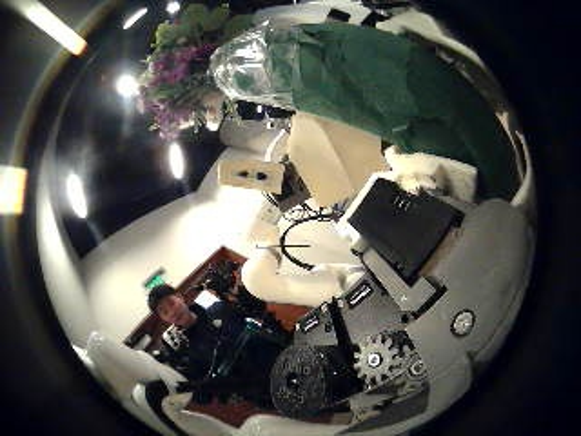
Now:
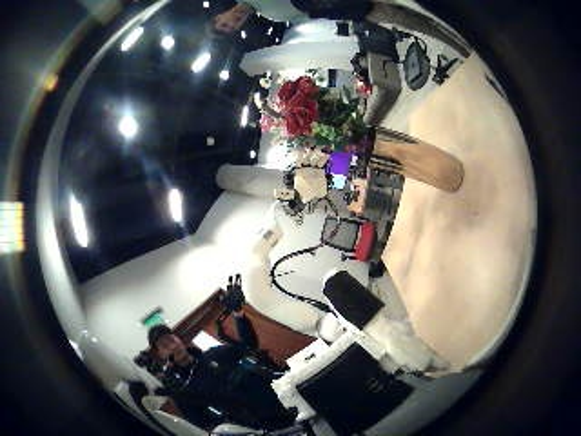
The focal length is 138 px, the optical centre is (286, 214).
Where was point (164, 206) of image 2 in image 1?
[164, 163]
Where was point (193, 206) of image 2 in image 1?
[194, 162]
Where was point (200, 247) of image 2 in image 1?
[203, 204]
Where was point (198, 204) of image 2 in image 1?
[200, 160]
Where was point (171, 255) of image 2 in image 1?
[172, 213]
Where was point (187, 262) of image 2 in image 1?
[190, 219]
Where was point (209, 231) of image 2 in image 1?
[212, 188]
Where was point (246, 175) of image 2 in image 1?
[251, 130]
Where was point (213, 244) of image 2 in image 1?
[216, 201]
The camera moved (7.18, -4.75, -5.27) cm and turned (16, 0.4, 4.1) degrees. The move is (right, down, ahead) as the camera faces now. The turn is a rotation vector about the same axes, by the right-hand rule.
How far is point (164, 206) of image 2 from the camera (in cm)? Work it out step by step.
Same point in image 1: (164, 163)
Lens distortion: too large to triangulate
Depth ≈ 216.7 cm
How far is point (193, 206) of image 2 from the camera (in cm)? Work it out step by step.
Same point in image 1: (194, 162)
Lens distortion: too large to triangulate
Depth ≈ 283.2 cm
